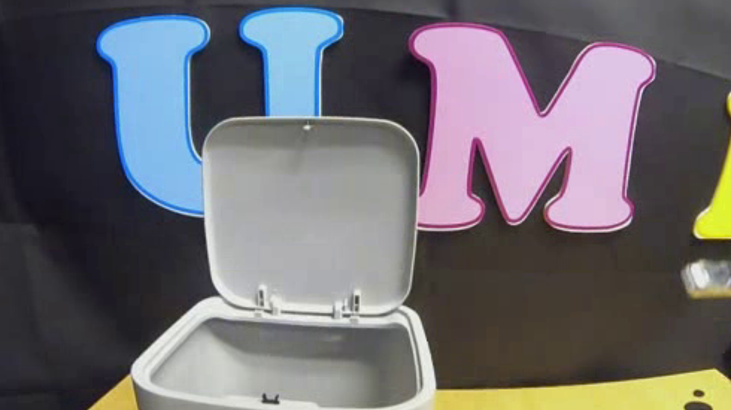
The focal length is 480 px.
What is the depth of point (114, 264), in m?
0.692
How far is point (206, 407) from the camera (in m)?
0.266
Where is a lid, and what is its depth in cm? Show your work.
Position in the image: (312, 178)
Edges: (205, 216), (415, 216)
Size in pixels = 415 - 205 = 210 px
True size ≈ 20.0 cm
Distance from the camera = focal length × true size / size in pixels = 480 × 20.0 / 210 = 45.7 cm
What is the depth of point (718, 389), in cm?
66.6
